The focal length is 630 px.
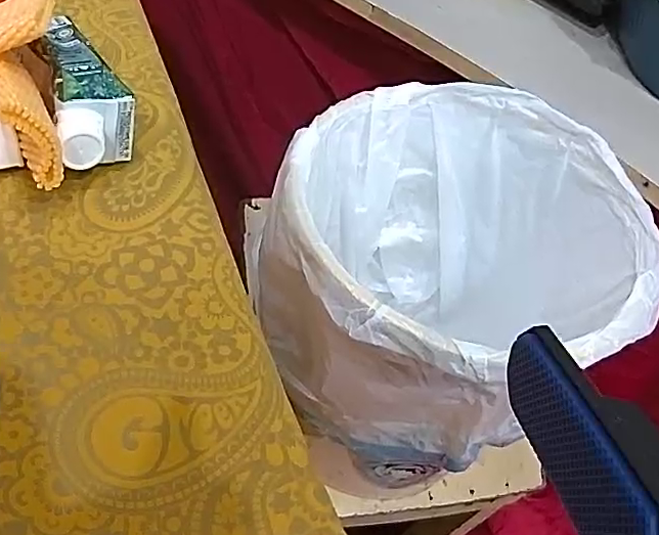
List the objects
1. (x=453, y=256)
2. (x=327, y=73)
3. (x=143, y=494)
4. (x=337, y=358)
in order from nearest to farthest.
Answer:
1. (x=143, y=494)
2. (x=337, y=358)
3. (x=453, y=256)
4. (x=327, y=73)

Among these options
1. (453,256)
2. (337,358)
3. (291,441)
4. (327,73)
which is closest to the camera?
(291,441)

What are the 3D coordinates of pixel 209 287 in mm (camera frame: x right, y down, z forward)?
(-62, 11, 327)

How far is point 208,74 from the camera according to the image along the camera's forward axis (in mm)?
890

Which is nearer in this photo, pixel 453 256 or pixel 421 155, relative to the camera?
pixel 421 155

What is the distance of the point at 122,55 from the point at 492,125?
29.6 centimetres

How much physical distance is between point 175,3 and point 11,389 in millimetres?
737

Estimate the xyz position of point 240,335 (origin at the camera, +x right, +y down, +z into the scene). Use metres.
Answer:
(-0.043, 0.034, 0.313)

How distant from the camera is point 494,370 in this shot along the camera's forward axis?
31.3cm

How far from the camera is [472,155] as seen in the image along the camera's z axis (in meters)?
0.499

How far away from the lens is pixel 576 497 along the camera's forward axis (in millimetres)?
91

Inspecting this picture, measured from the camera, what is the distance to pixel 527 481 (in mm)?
561

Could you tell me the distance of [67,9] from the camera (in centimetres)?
48.5

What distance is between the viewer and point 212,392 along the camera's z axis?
11.39 inches

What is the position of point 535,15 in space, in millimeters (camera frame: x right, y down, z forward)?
(221, -252, 600)

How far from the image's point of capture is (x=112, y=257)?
0.326 meters

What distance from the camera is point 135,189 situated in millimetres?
361

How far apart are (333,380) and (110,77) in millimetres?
222

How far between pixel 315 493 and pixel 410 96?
0.295 metres

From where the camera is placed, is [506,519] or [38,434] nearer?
[38,434]

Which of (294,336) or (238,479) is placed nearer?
(238,479)

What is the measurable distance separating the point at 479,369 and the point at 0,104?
275 mm

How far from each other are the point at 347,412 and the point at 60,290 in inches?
7.33
